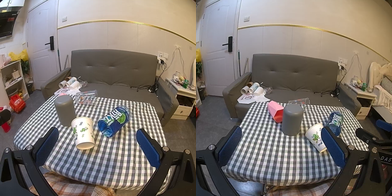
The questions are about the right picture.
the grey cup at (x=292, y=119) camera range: 11.7 inches
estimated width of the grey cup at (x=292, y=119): 2.6 inches
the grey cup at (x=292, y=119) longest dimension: 4.6 inches
